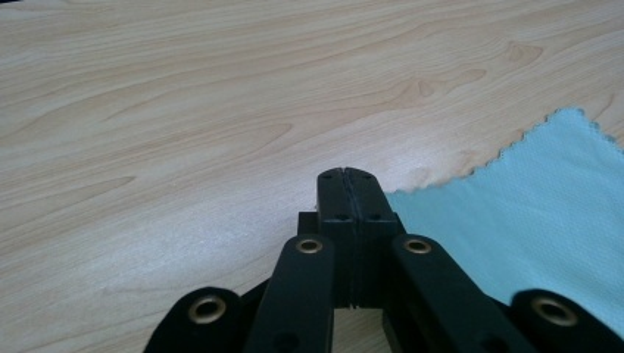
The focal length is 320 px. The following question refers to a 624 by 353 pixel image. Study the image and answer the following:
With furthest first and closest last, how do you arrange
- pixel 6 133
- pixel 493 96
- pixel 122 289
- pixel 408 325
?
pixel 493 96 > pixel 6 133 > pixel 122 289 > pixel 408 325

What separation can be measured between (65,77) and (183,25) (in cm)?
8.8

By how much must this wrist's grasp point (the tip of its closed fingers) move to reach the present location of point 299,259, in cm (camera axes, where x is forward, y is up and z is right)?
(-4.4, -1.1, -1.2)

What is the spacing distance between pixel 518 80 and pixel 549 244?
13.4 centimetres

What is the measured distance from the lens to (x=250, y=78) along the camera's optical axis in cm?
22.4

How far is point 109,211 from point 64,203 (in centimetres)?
2.5

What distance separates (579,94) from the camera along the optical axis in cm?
24.8

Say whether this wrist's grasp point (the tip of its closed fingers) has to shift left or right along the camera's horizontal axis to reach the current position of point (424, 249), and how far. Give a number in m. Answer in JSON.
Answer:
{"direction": "right", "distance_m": 0.017}

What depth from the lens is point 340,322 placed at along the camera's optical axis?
0.16m

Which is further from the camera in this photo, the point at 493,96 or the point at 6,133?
the point at 493,96

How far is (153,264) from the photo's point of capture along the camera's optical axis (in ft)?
0.53

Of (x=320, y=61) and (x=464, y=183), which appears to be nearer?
(x=464, y=183)

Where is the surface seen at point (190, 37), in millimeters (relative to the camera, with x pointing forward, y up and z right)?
(237, 104, -91)

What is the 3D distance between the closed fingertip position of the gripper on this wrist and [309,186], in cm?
7.8

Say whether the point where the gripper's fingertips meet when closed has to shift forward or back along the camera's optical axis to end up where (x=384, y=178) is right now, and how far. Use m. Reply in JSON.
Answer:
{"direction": "forward", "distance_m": 0.084}

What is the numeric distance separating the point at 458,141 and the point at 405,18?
0.415 feet

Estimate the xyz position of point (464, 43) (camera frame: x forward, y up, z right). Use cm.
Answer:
(26.4, 11.1, 12.7)

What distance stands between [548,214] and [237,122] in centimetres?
20.3

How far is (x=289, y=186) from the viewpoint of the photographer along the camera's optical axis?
189mm

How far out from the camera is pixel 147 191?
0.18m

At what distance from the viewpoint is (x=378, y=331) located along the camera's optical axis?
0.515 ft

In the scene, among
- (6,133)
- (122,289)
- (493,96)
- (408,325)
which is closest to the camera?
(408,325)

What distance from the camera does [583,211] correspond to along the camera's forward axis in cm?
20.0

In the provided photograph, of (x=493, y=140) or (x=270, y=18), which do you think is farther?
(x=270, y=18)

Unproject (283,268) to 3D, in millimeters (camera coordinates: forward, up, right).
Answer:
(66, -19, -6)

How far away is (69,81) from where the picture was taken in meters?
0.21

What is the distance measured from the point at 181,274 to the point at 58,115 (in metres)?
0.13
